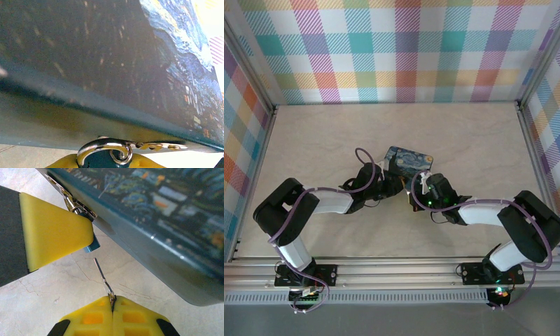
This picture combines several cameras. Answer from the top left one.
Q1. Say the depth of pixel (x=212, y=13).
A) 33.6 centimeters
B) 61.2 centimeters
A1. B) 61.2 centimeters

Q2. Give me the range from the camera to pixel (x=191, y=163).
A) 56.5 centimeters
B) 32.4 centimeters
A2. B) 32.4 centimeters

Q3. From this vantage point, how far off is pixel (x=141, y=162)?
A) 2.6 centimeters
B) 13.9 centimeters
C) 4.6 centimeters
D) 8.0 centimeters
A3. D) 8.0 centimeters

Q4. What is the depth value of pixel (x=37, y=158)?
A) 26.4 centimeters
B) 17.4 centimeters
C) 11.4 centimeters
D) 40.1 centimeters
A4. C) 11.4 centimeters

